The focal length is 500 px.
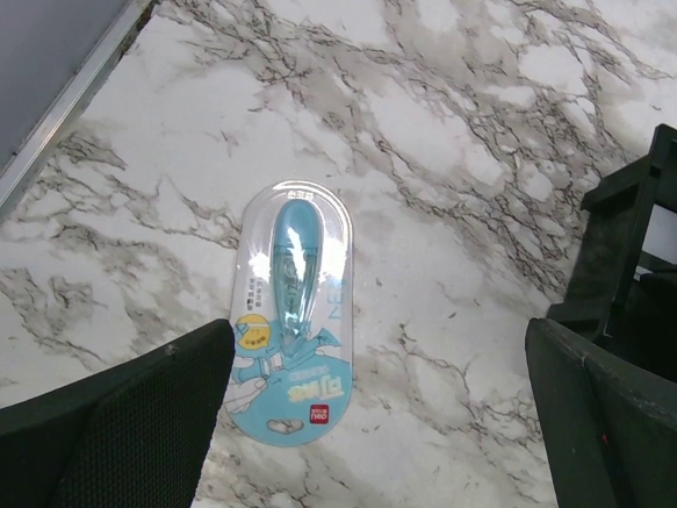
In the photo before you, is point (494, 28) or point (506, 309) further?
point (494, 28)

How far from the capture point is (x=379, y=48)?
0.37 meters

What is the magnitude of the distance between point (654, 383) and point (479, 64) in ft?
1.09

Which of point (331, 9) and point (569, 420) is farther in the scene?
point (331, 9)

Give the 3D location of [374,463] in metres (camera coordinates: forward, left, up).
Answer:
(0.319, -0.024, -0.134)

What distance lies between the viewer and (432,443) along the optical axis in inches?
12.72

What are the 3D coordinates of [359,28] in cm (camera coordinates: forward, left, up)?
(36.9, -1.6, 16.3)

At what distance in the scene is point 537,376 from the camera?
13.3 centimetres

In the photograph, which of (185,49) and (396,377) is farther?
(185,49)

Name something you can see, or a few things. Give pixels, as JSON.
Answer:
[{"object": "clear blister pack", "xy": [294, 307]}]

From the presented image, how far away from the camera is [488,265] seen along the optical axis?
0.35 metres

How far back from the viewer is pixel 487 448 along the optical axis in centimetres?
32.5

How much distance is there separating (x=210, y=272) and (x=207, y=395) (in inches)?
8.17

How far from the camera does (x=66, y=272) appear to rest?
1.076ft

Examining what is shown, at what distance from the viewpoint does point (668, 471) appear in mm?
66

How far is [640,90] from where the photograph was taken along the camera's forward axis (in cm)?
37.9

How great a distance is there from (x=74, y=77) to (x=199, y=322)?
18.3cm

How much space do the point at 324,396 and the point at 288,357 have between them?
3.4 cm
